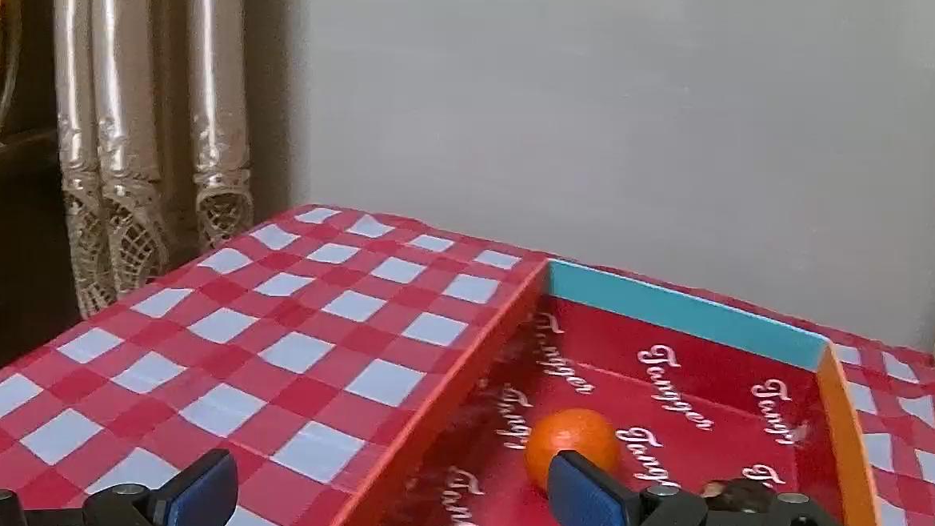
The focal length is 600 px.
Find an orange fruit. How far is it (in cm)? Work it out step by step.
Position in the image: (584, 432)
Edges: (524, 459), (613, 431)
Size in pixels = √((613 - 524)² + (459 - 431)²) = 93 px
Physical size ≈ 3.7 cm
Depth = focal length × physical size / size in pixels = 600 × 3.7 / 93 = 23.9 cm
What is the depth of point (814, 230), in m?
0.41
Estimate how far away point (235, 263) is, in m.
0.43
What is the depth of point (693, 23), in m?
0.40
